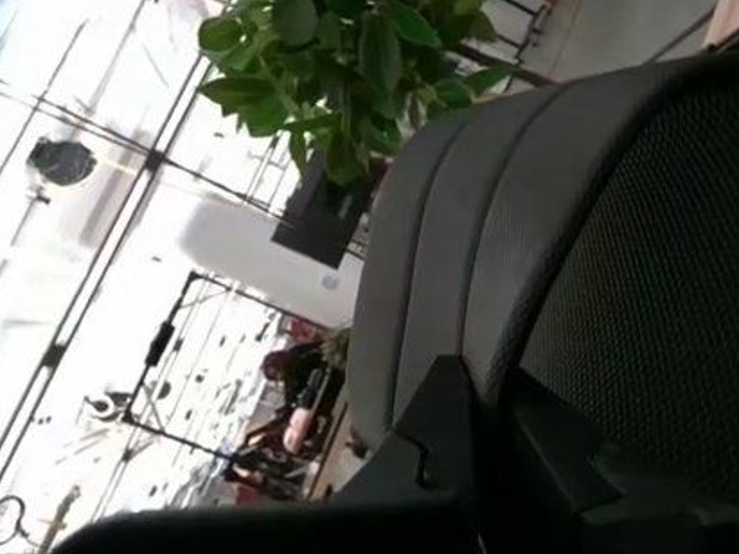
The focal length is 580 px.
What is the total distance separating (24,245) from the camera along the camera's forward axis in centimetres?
360.1

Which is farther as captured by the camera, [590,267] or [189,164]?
[189,164]

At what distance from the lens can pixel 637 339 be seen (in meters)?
0.138

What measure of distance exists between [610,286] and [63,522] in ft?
13.842

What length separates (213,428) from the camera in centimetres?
361.7

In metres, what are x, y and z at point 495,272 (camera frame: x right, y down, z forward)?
(0.021, -0.001, 0.097)

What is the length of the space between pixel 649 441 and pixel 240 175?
12.148 feet

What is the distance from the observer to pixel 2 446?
356.3 cm

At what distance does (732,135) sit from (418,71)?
0.262 m

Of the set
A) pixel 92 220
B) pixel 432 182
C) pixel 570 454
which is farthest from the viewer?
pixel 92 220

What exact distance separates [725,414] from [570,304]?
4.4 cm

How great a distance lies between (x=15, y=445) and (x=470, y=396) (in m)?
4.170

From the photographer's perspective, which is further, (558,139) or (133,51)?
(133,51)

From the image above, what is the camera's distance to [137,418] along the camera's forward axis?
362.4 cm

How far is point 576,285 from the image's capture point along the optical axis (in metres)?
0.142

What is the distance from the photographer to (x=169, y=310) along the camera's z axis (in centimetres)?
363.3

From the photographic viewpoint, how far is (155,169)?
143.26 inches

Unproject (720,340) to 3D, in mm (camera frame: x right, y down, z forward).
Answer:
(84, 15, 131)

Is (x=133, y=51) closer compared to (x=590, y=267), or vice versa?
(x=590, y=267)

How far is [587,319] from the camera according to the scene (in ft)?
0.465

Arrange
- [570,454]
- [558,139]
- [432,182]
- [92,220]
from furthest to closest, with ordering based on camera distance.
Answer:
[92,220] → [432,182] → [558,139] → [570,454]

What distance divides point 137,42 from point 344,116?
3.716 m

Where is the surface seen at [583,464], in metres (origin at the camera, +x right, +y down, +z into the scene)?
(0.024, 0.021, 0.064)
